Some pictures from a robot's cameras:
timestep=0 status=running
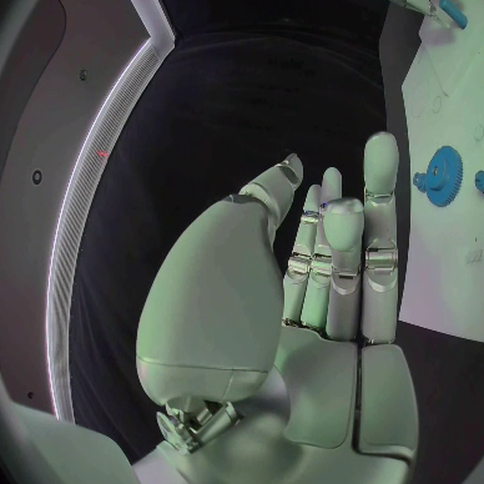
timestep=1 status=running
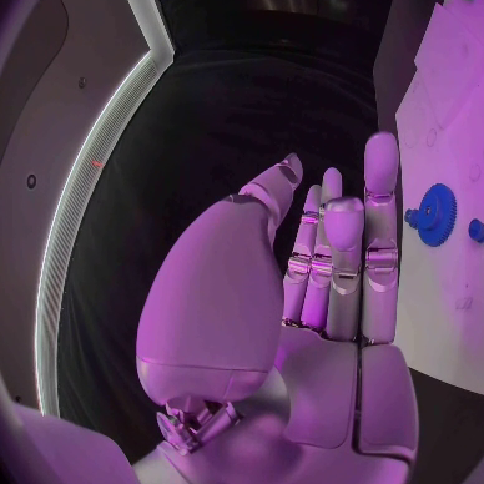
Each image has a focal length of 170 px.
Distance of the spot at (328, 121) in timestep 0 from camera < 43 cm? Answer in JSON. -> {"estimate": false}
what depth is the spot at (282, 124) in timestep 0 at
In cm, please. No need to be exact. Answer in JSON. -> {"estimate_cm": 70}
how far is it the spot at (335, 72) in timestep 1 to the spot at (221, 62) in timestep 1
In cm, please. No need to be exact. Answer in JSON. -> {"estimate_cm": 81}
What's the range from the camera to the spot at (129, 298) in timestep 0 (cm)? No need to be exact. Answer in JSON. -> {"estimate_cm": 84}
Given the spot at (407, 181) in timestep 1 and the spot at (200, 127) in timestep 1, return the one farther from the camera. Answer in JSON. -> {"estimate": "spot at (200, 127) in timestep 1"}
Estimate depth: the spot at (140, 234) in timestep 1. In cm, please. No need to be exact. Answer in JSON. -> {"estimate_cm": 84}
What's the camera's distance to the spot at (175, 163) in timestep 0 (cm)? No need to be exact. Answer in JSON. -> {"estimate_cm": 85}
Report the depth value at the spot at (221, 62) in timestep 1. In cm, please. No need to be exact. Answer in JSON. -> {"estimate_cm": 98}
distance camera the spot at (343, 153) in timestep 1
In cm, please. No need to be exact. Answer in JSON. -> {"estimate_cm": 64}
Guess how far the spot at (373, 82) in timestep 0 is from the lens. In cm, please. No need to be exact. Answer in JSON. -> {"estimate_cm": 57}
